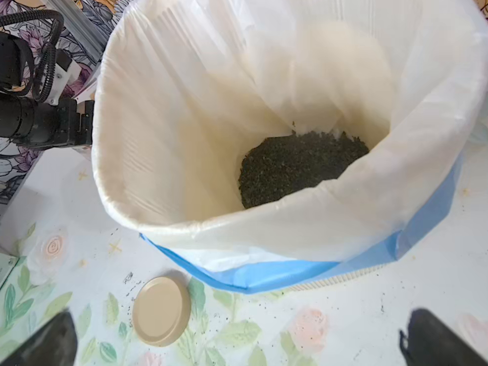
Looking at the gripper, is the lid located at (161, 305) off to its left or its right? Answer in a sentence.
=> Relative to the gripper, the lid located at (161, 305) is on the left.
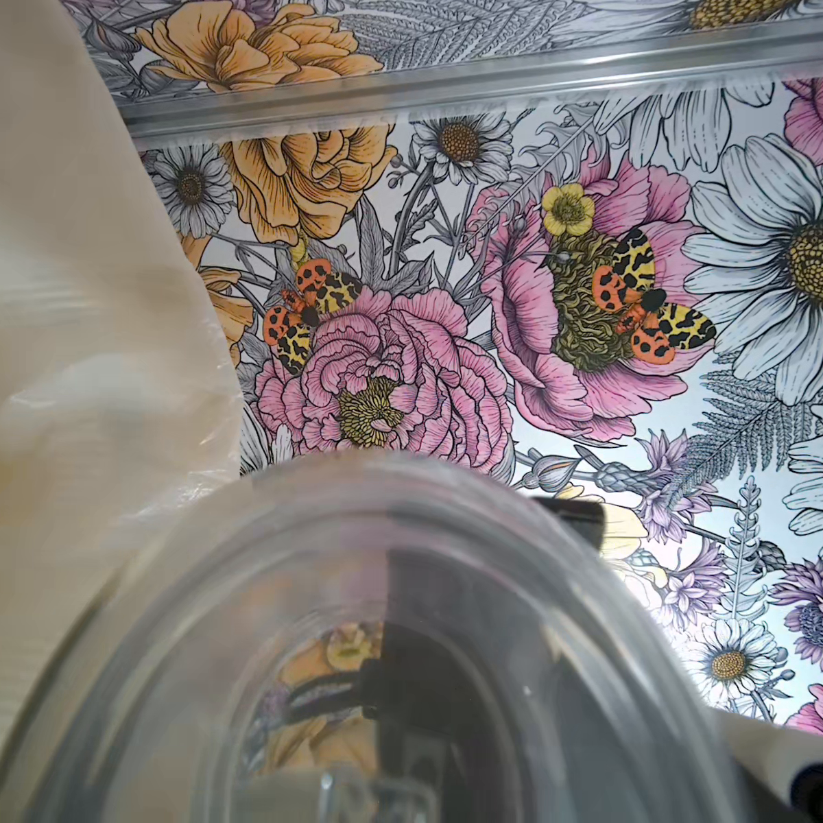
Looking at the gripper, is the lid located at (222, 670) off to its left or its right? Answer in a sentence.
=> Relative to the gripper, the lid located at (222, 670) is on the left.
